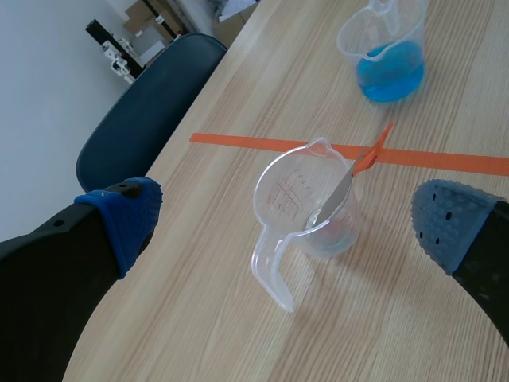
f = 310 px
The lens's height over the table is 0.301 meters.
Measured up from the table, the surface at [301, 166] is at 0.070 meters.
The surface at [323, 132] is 0.000 meters above the table.
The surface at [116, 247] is 0.245 meters above the table.
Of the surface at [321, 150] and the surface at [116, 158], the surface at [321, 150] is higher.
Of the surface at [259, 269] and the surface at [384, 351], the surface at [384, 351] is lower.
